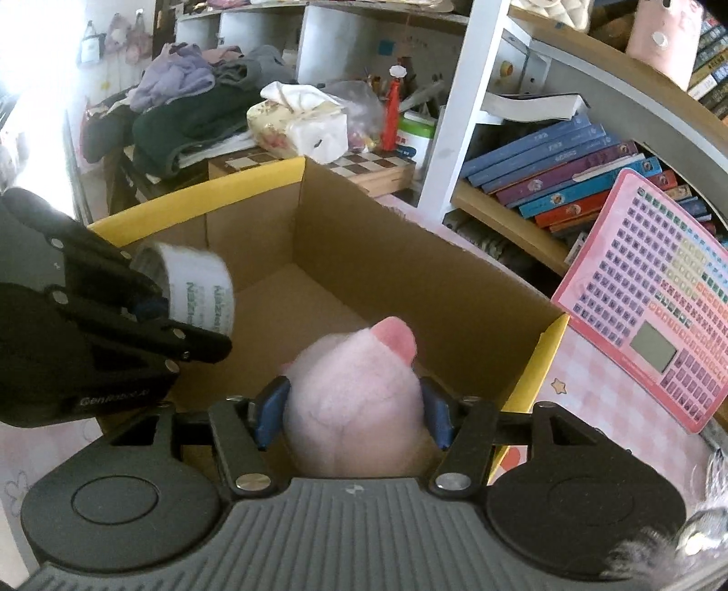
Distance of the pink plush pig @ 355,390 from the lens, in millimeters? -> 112 mm
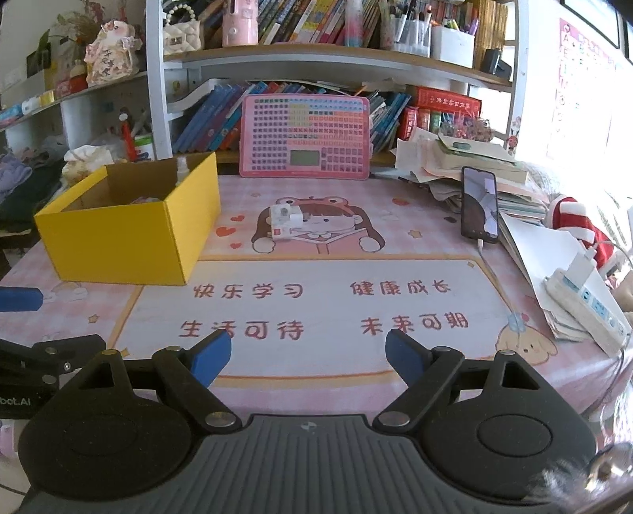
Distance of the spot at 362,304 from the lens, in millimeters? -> 341 mm
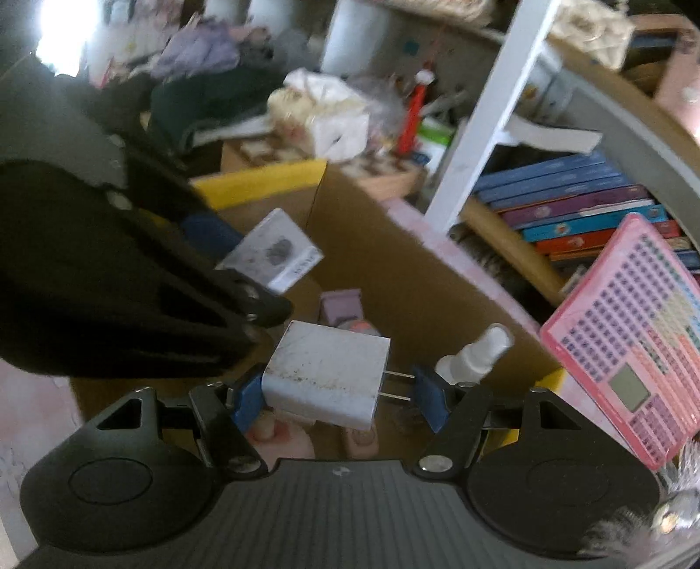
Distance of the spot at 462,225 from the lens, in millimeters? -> 489 mm
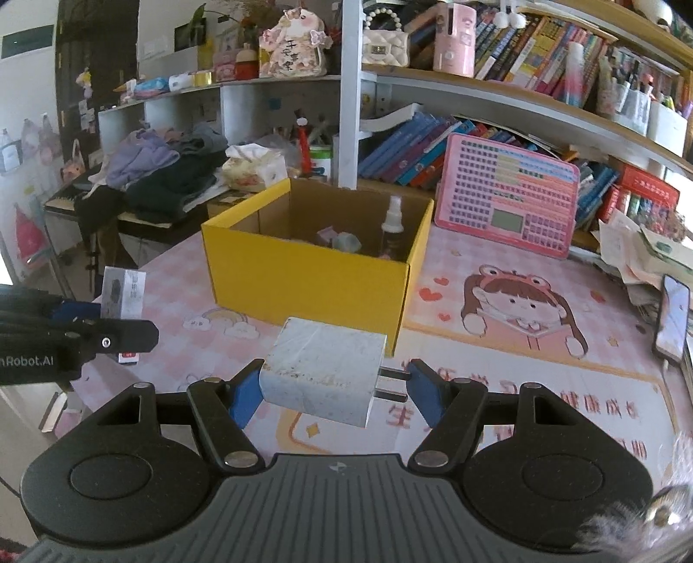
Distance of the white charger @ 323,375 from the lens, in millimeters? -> 121 mm
